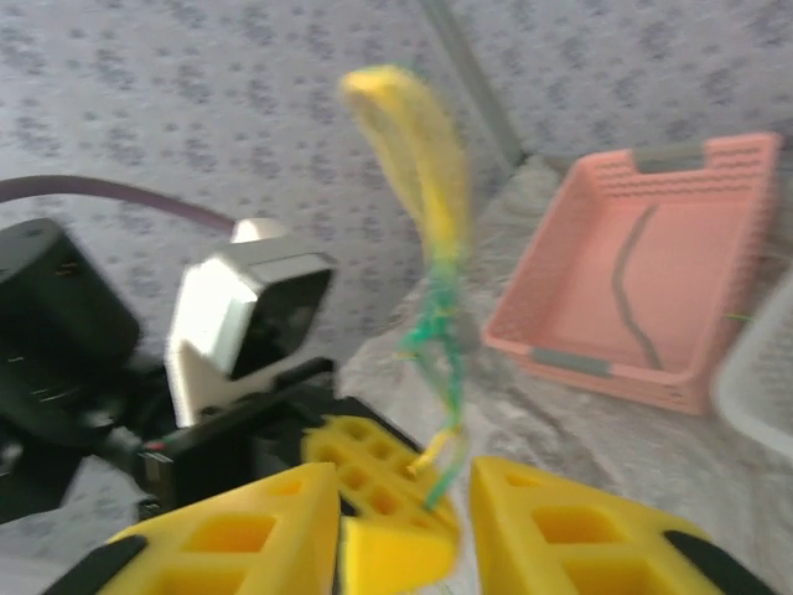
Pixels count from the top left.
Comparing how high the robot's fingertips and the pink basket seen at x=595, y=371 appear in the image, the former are lower.
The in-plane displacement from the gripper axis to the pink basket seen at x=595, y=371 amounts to 17 centimetres to the right and 16 centimetres down.
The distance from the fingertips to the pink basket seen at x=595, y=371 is 37 centimetres.
